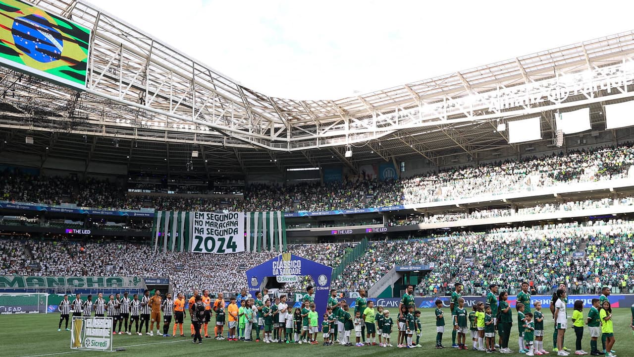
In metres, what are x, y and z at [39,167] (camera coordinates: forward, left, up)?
(61.44, 30.99, 1.25)

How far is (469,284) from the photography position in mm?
41125

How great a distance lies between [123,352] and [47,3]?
2292cm

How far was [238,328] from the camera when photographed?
19938 millimetres

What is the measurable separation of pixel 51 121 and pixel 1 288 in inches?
557

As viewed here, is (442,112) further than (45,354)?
Yes

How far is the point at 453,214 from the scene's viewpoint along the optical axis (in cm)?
5612

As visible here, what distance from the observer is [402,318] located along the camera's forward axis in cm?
1648

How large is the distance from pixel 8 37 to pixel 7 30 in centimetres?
34

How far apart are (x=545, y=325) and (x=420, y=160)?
131 ft

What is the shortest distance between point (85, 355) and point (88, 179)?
5284 cm

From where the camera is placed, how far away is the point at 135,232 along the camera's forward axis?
2436 inches

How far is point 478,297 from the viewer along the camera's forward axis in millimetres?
37156

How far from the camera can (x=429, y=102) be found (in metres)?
46.1

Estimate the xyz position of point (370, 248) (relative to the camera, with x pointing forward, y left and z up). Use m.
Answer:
(56.19, -5.45, -7.12)

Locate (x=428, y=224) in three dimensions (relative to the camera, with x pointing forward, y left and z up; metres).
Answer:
(56.31, -11.40, -4.70)

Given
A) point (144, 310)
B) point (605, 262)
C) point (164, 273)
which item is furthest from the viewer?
point (164, 273)

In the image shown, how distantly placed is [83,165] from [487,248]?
150 ft

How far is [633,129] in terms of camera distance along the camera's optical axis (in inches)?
1941

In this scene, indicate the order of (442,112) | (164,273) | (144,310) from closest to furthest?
(144,310), (442,112), (164,273)

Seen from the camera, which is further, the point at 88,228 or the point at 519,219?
the point at 88,228

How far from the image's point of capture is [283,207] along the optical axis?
210 ft

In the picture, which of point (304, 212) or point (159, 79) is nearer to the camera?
point (159, 79)
